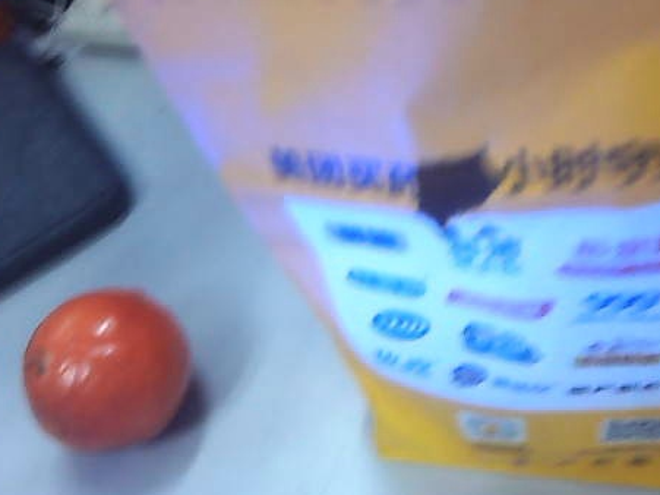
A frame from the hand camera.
Question: Kindly provide the distance between the point at (610, 237) and the orange at (106, 371).
Answer: about 22.9 cm

Question: I'd like the distance from the camera to the point at (559, 132).
Answer: about 11.0 cm

Question: What distance is the orange at (106, 371) from the camera at?
Answer: about 29.0 cm

Question: Report the depth value at the point at (12, 463).
Answer: about 34.5 cm

Question: From where the camera stands, is the point at (606, 226) or the point at (117, 63) closer?
Answer: the point at (606, 226)

